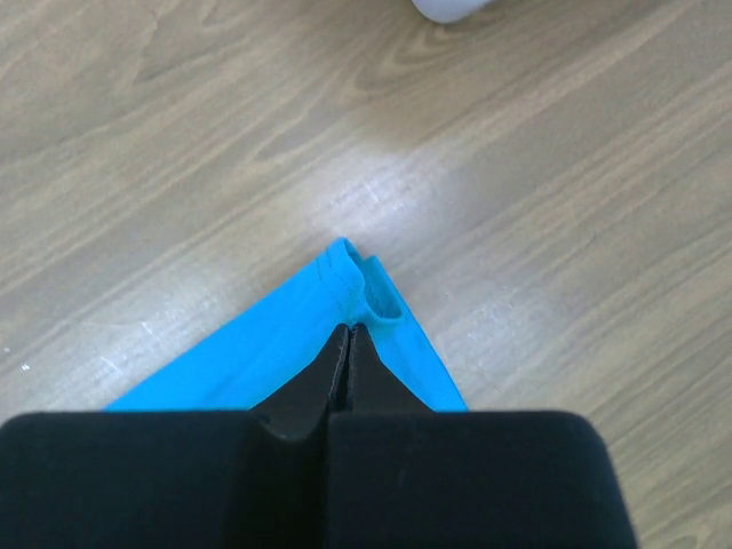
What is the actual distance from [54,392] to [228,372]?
0.258ft

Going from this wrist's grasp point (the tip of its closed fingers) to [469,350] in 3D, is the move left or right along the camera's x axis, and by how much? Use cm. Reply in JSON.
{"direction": "right", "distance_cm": 5.5}

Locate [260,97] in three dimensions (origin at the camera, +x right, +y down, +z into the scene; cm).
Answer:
(-5.0, -8.3, 20.7)

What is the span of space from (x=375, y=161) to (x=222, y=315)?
10.1 centimetres

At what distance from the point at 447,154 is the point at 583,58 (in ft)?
0.280

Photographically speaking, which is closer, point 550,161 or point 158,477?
point 158,477

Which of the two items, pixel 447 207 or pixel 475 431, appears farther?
pixel 447 207

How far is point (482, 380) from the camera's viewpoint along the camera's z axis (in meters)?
0.221

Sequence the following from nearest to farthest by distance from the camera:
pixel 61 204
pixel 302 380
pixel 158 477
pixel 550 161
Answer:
pixel 158 477
pixel 302 380
pixel 61 204
pixel 550 161

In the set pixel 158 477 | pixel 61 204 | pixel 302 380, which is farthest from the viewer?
pixel 61 204

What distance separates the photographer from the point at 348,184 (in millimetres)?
212

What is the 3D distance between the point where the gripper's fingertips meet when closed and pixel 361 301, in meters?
0.050

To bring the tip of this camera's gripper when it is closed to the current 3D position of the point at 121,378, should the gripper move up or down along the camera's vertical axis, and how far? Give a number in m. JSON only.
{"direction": "down", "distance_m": 0.027}

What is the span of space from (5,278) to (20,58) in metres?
0.097

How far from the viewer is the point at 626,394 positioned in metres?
0.229

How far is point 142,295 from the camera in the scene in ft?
0.670

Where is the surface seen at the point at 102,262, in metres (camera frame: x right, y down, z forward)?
(-0.121, -0.007, 0.202)

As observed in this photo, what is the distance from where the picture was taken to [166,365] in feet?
0.676

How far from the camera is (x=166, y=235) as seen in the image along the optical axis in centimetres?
20.5

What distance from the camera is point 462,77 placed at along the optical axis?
0.708ft

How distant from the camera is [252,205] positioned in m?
0.208

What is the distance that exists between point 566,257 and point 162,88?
20.8cm

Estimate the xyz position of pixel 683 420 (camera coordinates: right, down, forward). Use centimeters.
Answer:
(16.5, 7.5, 23.3)

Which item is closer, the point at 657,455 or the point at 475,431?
the point at 475,431

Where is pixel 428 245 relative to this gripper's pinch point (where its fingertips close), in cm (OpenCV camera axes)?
(3.5, -3.5, 6.8)

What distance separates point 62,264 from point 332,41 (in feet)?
0.526

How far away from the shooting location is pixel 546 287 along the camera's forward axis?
8.78 inches
